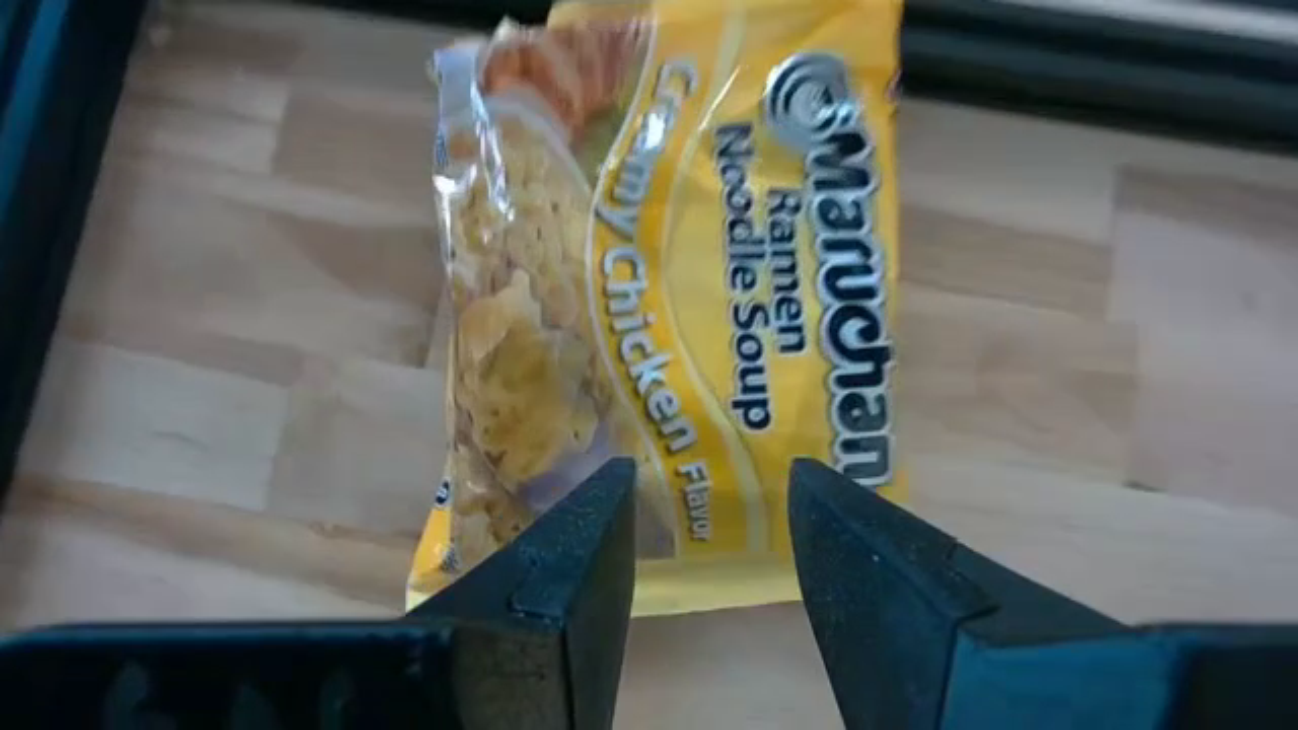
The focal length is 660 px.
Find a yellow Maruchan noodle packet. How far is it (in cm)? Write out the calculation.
Pixel: (664, 179)
Endpoints: (453, 307), (893, 307)
Size in pixels = 893 − 453 = 440 px
Real size ≈ 9.1 cm
Depth = focal length × real size ÷ size in pixels = 660 × 9.1 ÷ 440 = 13.7 cm
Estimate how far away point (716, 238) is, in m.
0.132
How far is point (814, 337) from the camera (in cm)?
13.4
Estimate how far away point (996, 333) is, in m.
0.176
